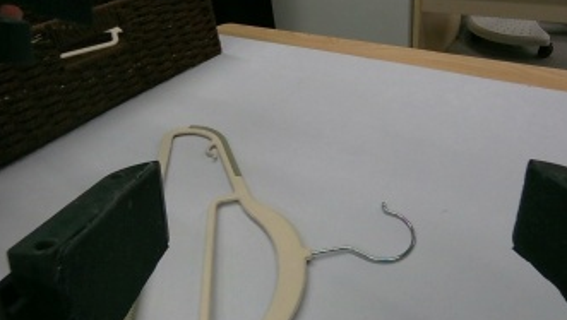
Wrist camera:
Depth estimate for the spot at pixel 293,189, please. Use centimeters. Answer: about 32.5 cm
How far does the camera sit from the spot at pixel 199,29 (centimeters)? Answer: about 55.5 cm
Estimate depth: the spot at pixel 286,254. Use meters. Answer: about 0.264 m
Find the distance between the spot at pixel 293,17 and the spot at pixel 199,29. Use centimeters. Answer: about 129.4 cm
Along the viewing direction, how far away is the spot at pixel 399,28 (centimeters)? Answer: about 150.6 cm
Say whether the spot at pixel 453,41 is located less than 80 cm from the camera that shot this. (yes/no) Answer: no
